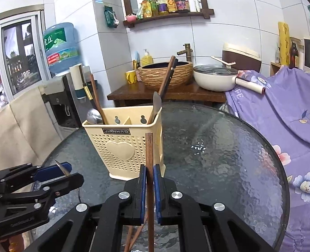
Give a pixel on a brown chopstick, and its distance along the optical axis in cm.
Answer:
(149,149), 11.6 cm

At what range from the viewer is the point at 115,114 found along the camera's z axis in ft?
0.937

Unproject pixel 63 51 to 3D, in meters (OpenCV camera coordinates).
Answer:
(-0.627, -0.533, 0.704)

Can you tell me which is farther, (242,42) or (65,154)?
(242,42)

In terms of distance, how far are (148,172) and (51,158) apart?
481 millimetres

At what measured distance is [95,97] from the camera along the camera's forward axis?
10.89 inches

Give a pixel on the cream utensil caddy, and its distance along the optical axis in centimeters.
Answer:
(124,145), 23.4 centimeters

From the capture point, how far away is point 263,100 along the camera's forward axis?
0.531 meters

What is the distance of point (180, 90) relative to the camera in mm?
806

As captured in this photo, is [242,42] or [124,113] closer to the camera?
[124,113]

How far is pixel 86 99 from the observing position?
37.34 inches

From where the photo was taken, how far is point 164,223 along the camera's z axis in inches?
2.49

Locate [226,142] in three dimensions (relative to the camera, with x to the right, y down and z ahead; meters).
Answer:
(0.214, 0.045, 0.373)

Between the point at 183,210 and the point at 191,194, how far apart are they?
221mm

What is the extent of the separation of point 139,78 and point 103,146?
39.26 inches

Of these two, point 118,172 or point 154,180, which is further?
point 118,172

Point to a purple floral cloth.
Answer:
(294, 113)

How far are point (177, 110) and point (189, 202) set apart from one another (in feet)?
1.726

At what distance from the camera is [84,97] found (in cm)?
85.8

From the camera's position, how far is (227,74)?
0.628 m
